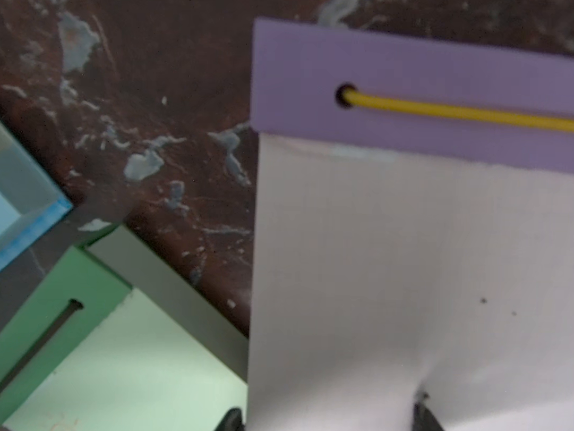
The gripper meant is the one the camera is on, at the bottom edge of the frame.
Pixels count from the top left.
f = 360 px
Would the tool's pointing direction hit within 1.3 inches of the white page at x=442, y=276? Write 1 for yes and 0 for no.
0
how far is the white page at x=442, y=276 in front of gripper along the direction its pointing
9 millimetres
